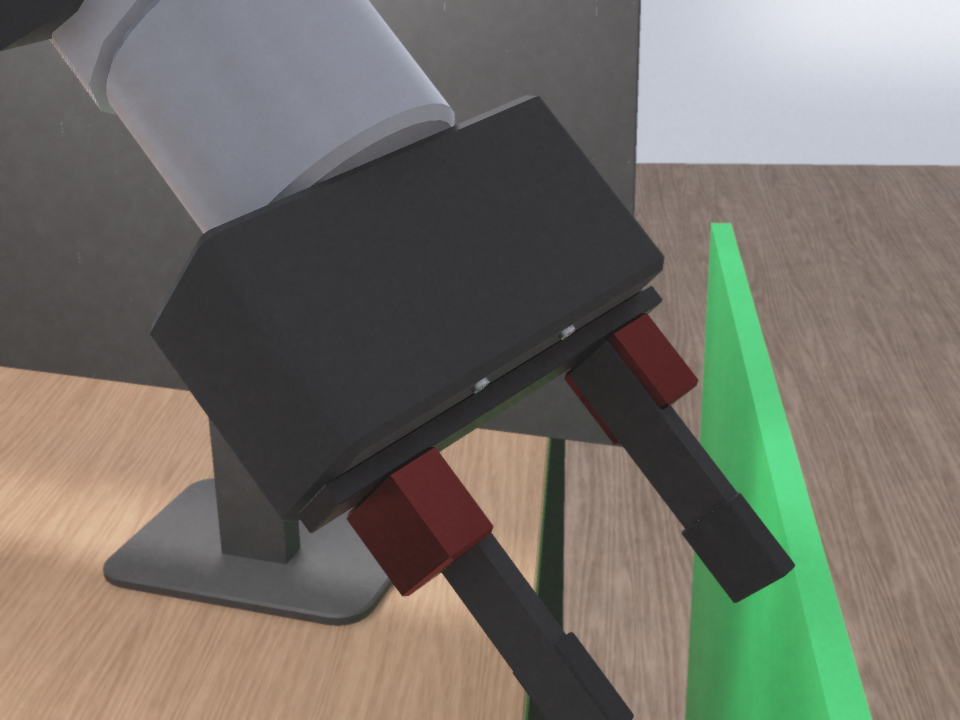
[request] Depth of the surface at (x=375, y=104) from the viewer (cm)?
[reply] The camera is 34.4 cm from the surface at (x=375, y=104).
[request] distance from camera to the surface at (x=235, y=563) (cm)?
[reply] I'd say 105.2 cm.
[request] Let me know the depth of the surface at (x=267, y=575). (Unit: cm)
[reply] Its depth is about 103.6 cm.
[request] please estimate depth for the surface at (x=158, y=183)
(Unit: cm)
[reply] 99.2 cm from the camera.
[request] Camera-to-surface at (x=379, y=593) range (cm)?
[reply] Approximately 101.3 cm.
